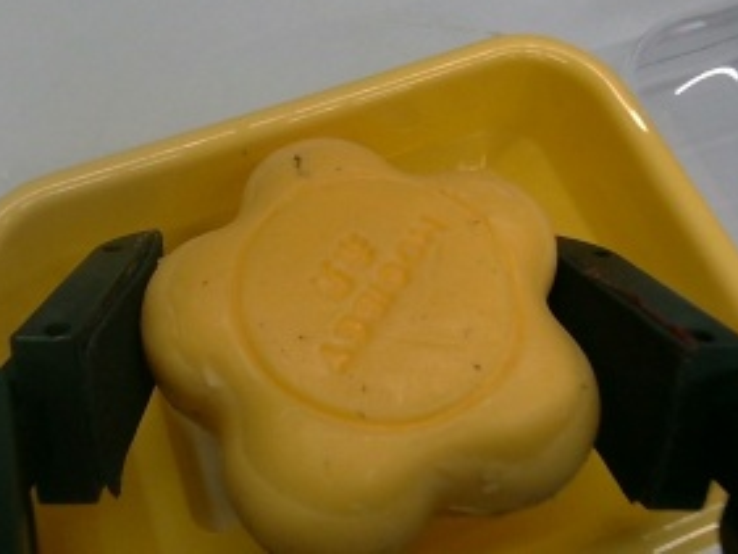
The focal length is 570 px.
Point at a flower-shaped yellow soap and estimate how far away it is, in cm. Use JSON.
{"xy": [358, 345], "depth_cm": 6.7}
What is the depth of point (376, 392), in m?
0.065
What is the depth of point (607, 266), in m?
0.083
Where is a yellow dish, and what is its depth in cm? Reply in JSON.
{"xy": [510, 106], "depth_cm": 11.9}
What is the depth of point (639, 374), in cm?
7.2
